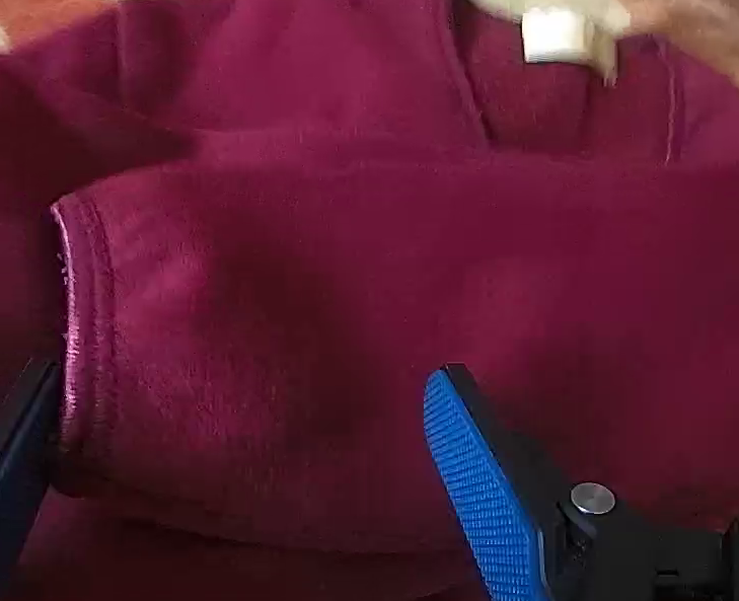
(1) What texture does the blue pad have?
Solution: It is covered in fine raised ridges.
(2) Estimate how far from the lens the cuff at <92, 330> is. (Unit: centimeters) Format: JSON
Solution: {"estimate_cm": 10.1}
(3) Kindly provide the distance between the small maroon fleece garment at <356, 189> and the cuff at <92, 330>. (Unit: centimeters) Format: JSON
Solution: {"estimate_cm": 6.6}
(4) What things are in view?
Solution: Maroon garment, pale tag, gripper jaws
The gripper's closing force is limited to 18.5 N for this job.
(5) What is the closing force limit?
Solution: The closing force limit is 18.5 N.
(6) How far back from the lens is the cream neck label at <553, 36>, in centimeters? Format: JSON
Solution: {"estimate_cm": 21.3}
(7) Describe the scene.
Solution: A maroon garment fills most of the view, with a hemmed edge on the left and a pale tag near the top. Two gripper jaws reach in from the bottom, the right one showing a blue ridged pad. Something blurry and light-toned shows along the top edge.
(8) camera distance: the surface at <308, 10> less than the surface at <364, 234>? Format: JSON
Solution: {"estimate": false}
